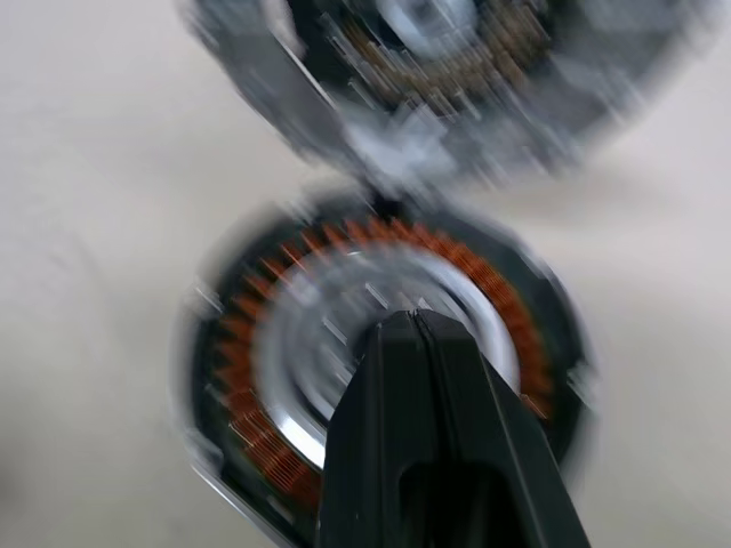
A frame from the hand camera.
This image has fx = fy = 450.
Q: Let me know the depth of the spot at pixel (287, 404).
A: 100 mm
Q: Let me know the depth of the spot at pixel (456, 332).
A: 78 mm
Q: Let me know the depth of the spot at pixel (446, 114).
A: 106 mm
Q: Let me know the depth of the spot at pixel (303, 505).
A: 91 mm
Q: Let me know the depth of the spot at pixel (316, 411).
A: 100 mm
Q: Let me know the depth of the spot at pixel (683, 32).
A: 78 mm
